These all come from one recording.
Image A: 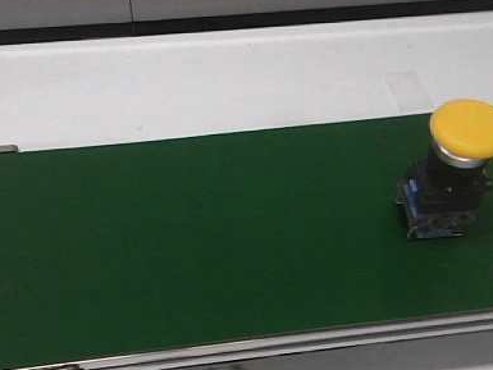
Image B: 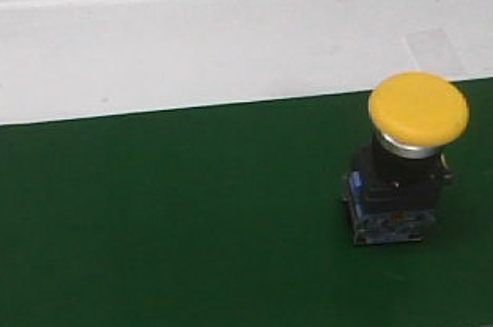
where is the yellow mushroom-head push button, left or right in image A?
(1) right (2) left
(1)
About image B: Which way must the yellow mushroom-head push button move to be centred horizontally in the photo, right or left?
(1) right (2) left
(2)
